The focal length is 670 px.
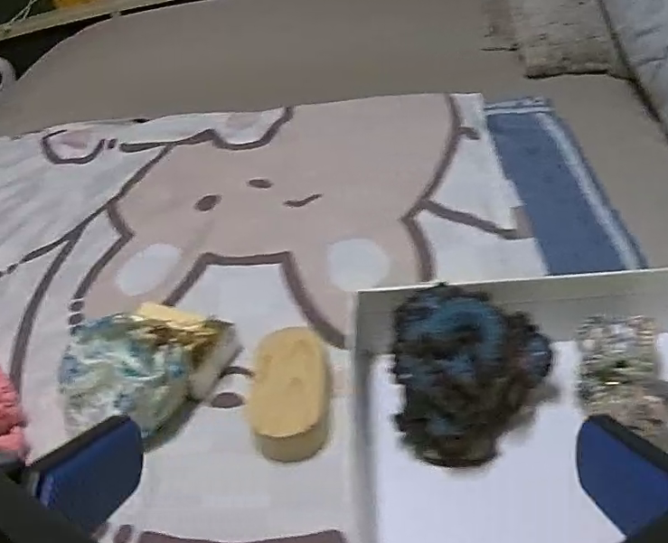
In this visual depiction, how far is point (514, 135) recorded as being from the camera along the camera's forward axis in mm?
601

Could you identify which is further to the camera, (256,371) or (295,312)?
(295,312)

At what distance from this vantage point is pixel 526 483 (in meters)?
0.326

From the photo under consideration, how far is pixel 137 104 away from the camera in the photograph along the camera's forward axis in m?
0.809

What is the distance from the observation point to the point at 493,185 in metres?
0.529

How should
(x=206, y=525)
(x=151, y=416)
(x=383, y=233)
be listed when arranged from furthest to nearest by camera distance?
(x=383, y=233) → (x=151, y=416) → (x=206, y=525)

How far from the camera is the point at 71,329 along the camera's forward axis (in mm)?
473

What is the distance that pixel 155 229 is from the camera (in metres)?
0.567

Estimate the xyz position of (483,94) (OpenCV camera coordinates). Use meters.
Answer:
(0.170, -0.203, 0.742)

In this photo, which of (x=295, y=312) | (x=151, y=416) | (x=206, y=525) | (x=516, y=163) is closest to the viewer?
(x=206, y=525)

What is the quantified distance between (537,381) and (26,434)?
0.317 metres

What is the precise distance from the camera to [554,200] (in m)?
0.517

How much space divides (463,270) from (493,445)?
0.498 feet

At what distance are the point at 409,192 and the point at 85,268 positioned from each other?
0.275 m

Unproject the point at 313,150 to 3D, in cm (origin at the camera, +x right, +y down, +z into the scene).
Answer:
(-2.0, -11.4, 62.9)

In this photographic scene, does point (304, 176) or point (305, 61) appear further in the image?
point (305, 61)

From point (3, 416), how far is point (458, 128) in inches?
17.90

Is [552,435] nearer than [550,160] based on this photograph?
Yes

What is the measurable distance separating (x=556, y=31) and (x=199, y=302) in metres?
0.552

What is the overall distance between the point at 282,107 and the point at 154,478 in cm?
49.7

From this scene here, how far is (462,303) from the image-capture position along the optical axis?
13.70 inches

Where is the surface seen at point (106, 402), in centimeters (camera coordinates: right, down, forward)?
(-13.5, 7.8, 37.8)

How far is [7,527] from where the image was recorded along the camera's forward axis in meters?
0.068
